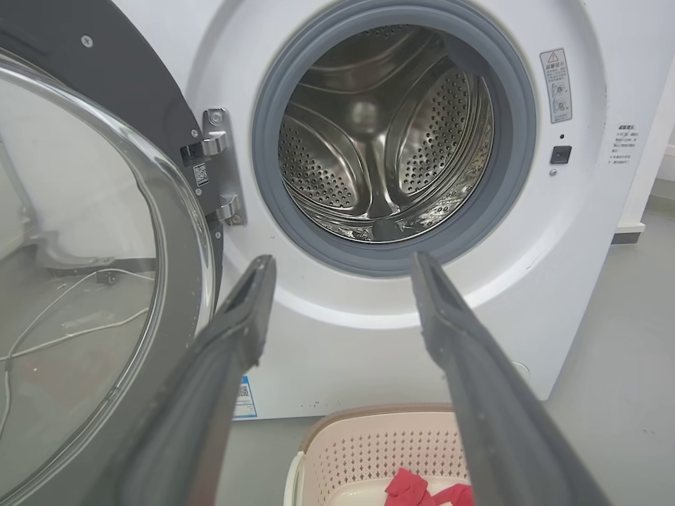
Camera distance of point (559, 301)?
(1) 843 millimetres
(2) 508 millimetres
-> 2
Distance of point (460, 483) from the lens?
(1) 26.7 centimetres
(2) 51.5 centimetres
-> 2
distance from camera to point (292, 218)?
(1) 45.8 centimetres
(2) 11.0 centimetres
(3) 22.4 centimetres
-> 1
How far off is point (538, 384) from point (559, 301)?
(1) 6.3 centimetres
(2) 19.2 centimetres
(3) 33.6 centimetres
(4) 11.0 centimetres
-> 2
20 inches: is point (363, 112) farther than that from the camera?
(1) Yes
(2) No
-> 1
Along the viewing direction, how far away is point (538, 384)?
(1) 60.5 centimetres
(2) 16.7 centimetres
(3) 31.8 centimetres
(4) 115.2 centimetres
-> 1
